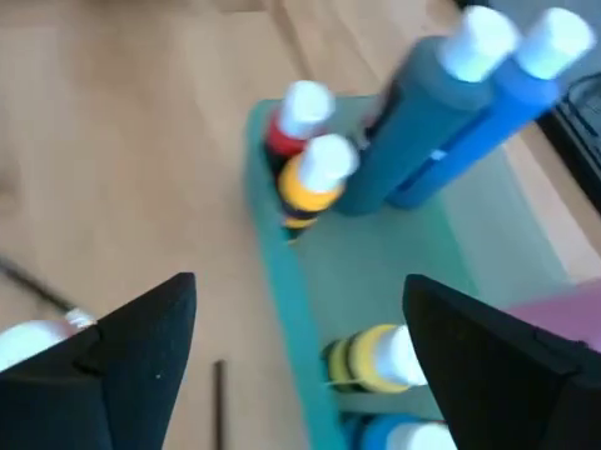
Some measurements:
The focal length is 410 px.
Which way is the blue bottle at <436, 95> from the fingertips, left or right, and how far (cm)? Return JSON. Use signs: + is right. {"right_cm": 7.4}
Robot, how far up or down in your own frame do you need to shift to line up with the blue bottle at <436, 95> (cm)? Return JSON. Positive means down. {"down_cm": -4.4}
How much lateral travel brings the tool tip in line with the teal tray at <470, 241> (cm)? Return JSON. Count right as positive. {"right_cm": 16.0}
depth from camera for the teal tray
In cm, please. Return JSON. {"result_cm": 34.0}
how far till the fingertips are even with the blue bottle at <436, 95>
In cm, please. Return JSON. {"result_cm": 11.5}
